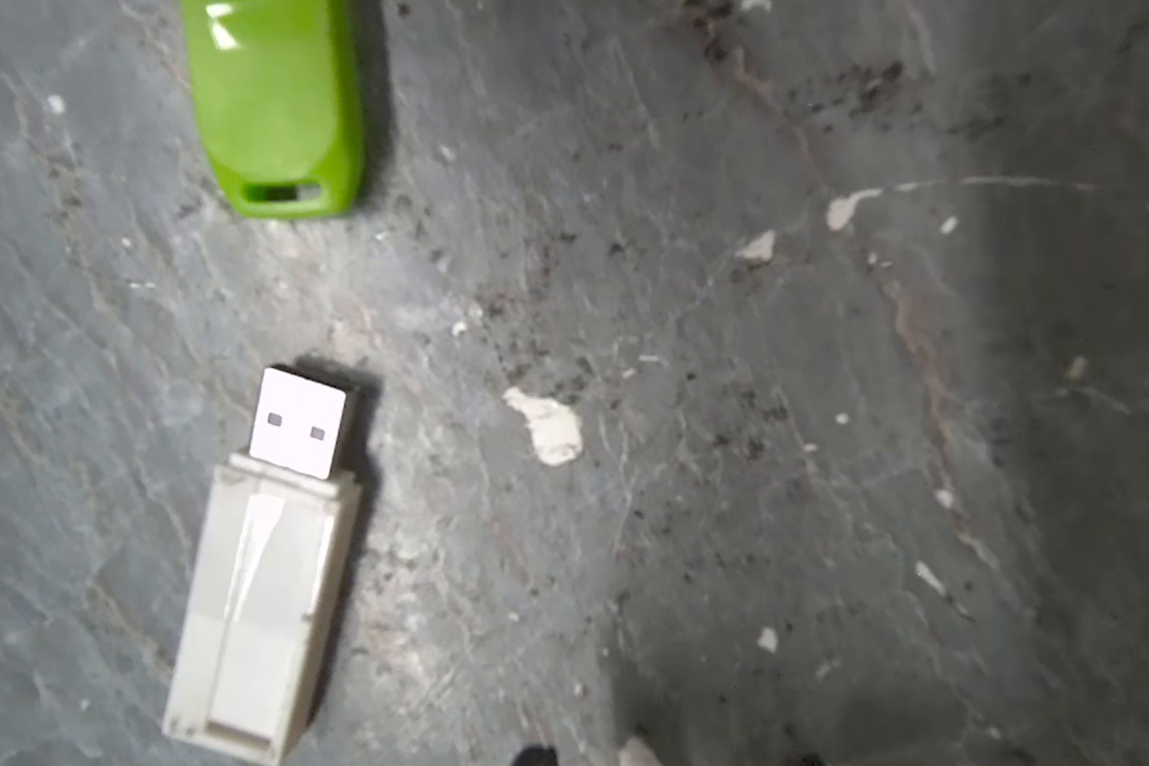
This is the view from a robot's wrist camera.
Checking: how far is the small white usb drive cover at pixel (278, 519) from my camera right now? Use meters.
0.10 m
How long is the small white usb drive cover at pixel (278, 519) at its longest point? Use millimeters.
54 mm
